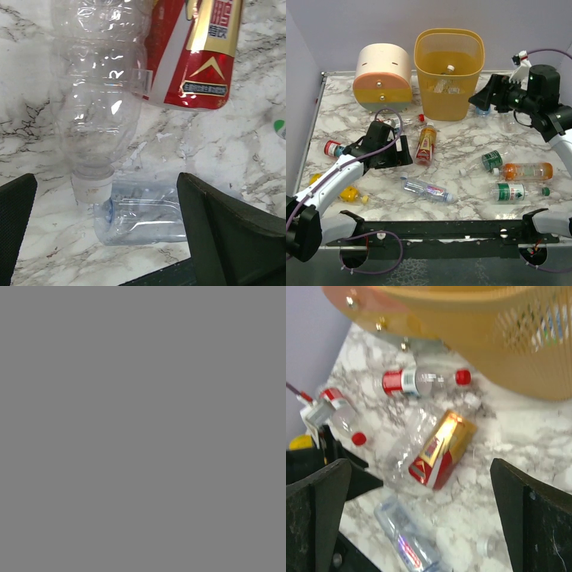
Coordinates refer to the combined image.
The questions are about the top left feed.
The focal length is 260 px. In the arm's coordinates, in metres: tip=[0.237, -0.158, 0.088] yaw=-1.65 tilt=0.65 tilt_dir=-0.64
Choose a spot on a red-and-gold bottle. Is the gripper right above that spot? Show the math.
Red-and-gold bottle: at (194, 53)
Where the gripper would land: (73, 138)
Error right in the image ≈ 0.065 m
Error up in the image ≈ 0.068 m
Image right, in the arm's axes = (cos(yaw), sin(yaw)) = (cos(-1.65), sin(-1.65)) = (-0.079, -0.997)
Image up, in the arm's axes = (-sin(yaw), cos(yaw)) = (0.997, -0.079)
Move = error right × image right + error up × image up = 0.065 × (-0.079, -0.997) + 0.068 × (0.997, -0.079) = (0.063, -0.070) m
Goal = tip + move = (0.237, -0.158) + (0.063, -0.070) = (0.300, -0.228) m
Length of the move = √(0.063² + (-0.070)²) = 0.094 m
Lined up (within 0.02 m)? 0.094 ≥ 0.02, so no
